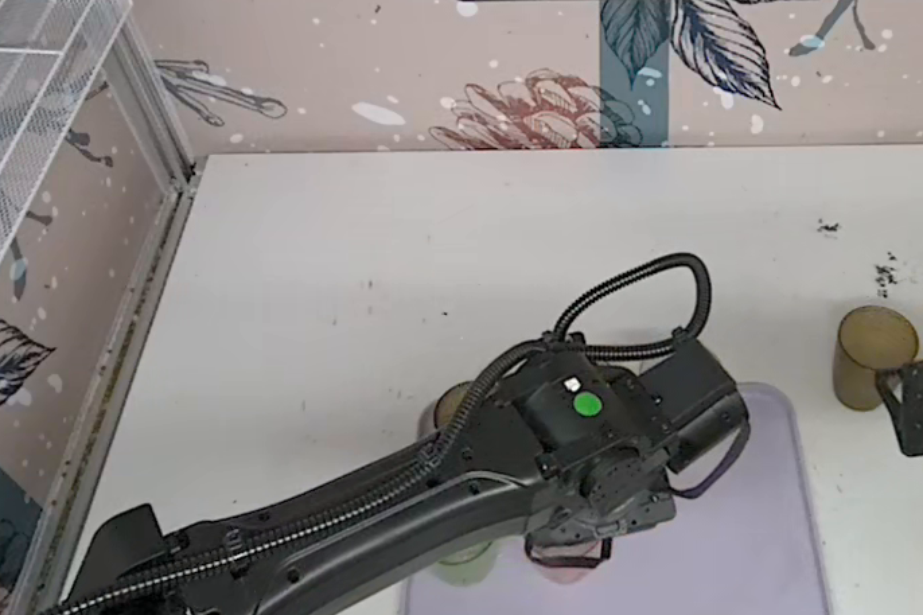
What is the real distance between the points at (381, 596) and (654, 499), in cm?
25.6
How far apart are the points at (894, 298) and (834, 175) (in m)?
0.19
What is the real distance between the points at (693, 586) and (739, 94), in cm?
60.2
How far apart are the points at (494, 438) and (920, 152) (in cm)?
90.6
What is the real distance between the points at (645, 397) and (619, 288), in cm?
11.9
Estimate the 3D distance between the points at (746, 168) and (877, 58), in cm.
20.5
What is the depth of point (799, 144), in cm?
125.9
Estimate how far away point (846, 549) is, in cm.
90.5
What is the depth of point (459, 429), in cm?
50.0
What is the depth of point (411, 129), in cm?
123.9
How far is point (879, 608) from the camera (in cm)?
87.0
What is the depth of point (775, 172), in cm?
122.6
